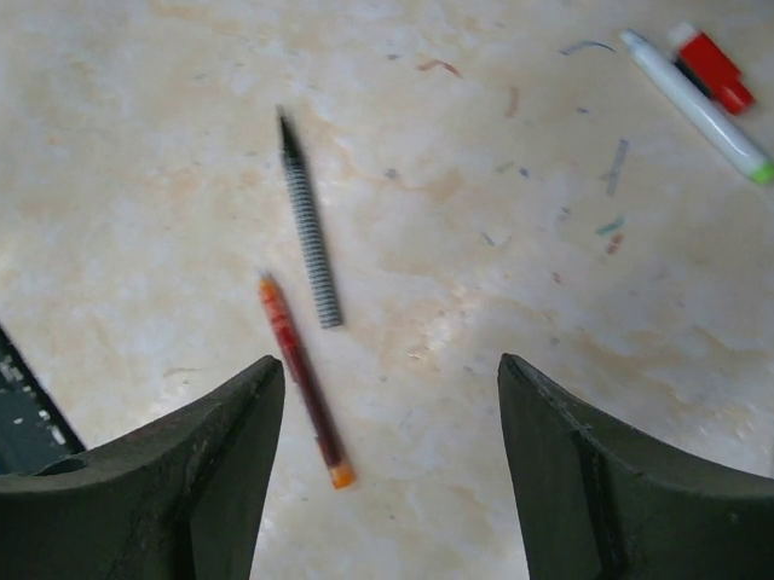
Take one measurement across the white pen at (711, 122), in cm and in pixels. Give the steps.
True size: about 8.4 cm
Edges: (620, 33), (770, 180)
Size in pixels = sqrt((770 - 620)^2 + (180 - 33)^2) = 210 px
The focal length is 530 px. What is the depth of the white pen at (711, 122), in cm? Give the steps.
Distance = focal length * true size / size in pixels = 530 * 8.4 / 210 = 21.2 cm
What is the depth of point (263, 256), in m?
0.285
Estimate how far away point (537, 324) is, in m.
0.234
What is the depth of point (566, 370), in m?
0.229
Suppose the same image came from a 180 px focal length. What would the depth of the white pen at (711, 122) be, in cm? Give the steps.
Distance = focal length * true size / size in pixels = 180 * 8.4 / 210 = 7.2 cm
